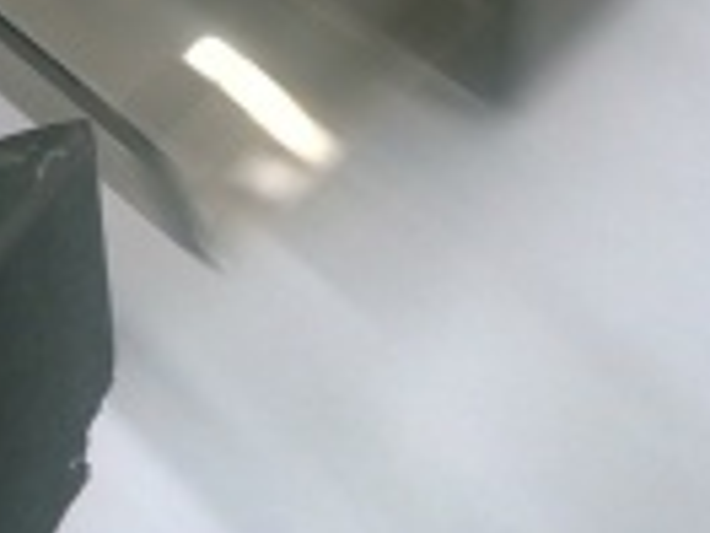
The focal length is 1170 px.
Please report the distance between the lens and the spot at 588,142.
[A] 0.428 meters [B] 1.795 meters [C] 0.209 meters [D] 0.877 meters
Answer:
C
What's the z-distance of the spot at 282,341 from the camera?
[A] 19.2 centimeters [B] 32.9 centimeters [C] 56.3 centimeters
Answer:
A
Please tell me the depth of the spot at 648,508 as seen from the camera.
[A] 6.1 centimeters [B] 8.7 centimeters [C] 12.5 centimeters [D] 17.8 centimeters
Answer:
D
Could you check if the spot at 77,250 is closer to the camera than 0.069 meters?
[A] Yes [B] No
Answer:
B
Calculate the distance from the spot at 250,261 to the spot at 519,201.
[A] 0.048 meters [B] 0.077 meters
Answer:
A
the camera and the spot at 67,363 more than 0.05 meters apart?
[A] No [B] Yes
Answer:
B
